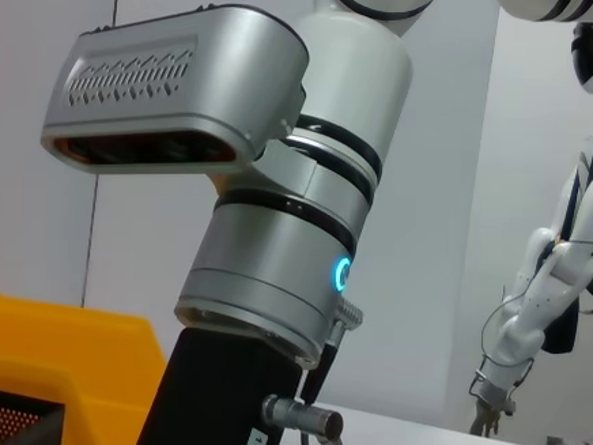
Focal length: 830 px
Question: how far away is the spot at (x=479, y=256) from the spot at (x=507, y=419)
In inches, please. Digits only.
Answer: 20.3

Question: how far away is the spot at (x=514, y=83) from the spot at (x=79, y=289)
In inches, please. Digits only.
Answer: 80.9

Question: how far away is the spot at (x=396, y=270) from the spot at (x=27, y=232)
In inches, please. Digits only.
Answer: 14.4

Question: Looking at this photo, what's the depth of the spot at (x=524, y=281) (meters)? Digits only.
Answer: 2.215

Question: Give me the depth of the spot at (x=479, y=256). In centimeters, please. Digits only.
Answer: 273.5

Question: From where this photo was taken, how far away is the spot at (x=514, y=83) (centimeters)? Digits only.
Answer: 266.0

